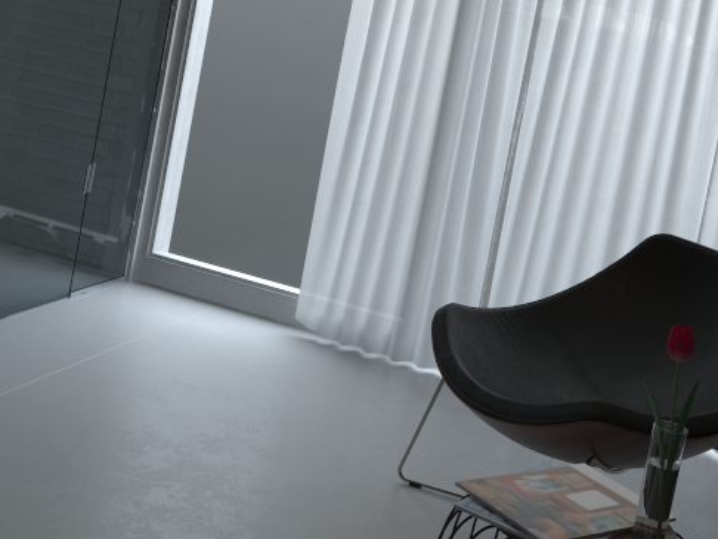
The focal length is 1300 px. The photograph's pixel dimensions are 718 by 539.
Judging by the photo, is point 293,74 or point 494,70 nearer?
point 494,70

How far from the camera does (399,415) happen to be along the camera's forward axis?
3.82m

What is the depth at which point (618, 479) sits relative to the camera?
11.9ft

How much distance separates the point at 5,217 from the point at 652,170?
190 cm

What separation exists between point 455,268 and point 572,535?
211 cm

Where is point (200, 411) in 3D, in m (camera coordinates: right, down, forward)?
(-0.42, 0.36, 3.60)

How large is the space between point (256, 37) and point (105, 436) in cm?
162

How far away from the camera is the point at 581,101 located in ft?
13.0

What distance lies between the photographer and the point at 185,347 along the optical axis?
13.4 ft

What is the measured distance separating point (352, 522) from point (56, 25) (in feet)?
5.62

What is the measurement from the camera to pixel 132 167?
4481mm

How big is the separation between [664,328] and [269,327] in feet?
4.94

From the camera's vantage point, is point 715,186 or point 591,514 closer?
point 591,514

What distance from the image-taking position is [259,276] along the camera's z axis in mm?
4549

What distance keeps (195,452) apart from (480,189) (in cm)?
127

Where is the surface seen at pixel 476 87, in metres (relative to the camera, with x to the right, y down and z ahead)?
(0.36, -0.56, 4.03)

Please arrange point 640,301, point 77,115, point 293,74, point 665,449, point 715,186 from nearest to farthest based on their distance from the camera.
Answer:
point 665,449 → point 640,301 → point 715,186 → point 77,115 → point 293,74

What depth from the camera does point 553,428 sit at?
2.77 m

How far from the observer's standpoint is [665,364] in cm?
330

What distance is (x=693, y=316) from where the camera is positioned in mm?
3331

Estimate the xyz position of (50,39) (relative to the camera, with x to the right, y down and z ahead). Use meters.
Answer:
(-0.90, -0.67, 3.83)

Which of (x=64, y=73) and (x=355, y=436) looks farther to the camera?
(x=64, y=73)

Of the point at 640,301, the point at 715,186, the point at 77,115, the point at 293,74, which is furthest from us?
the point at 293,74
